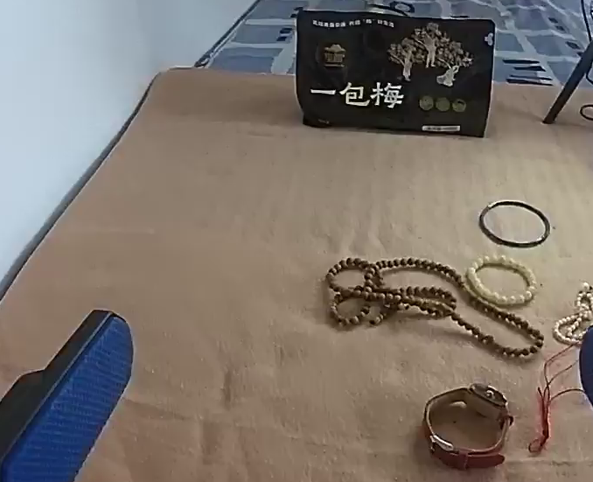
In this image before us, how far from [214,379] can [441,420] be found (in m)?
0.163

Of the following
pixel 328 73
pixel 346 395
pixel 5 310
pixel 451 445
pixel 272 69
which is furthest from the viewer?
pixel 272 69

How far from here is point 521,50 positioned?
0.891m

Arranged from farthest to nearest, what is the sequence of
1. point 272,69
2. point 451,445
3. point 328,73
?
point 272,69
point 328,73
point 451,445

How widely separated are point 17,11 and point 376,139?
16.86 inches

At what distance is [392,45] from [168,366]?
428mm

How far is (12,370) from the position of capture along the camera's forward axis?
0.389 meters

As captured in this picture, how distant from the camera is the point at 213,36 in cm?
98.0

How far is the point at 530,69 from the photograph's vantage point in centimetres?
80.9

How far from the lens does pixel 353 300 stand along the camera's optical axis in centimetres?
43.5

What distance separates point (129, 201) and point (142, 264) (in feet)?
0.334

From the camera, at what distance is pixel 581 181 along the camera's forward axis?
1.784 ft

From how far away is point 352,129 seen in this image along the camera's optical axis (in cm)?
65.2

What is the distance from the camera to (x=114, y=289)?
45.7 centimetres

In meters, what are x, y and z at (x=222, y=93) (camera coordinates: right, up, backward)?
(-0.106, 0.204, -0.731)

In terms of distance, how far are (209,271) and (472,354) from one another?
232mm

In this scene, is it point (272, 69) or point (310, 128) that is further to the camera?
point (272, 69)

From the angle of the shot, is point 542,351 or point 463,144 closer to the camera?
point 542,351

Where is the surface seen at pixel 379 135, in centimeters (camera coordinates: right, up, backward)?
(9.9, 12.7, -63.7)

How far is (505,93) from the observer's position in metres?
0.717

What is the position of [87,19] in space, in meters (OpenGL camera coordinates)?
(-0.253, 0.250, -0.563)

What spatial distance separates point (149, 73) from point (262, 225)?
370 mm

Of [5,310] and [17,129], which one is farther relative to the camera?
[17,129]
